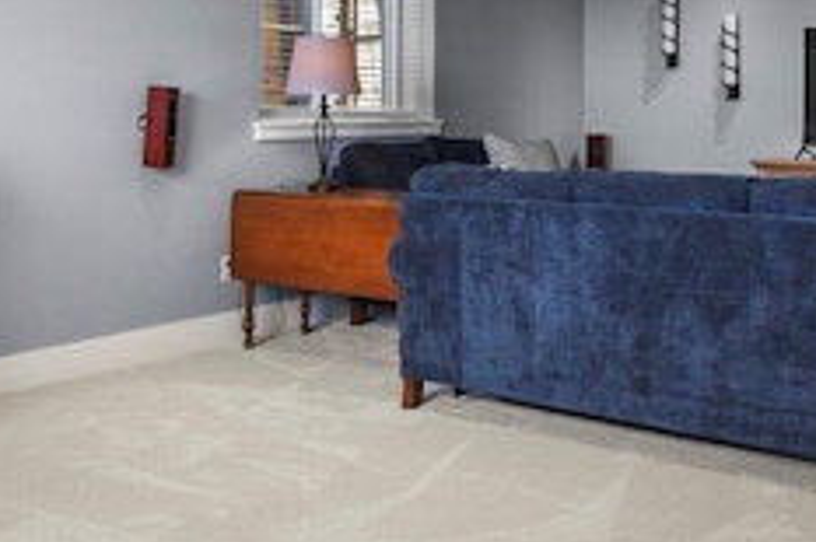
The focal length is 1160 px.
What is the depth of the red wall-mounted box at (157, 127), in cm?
455.9
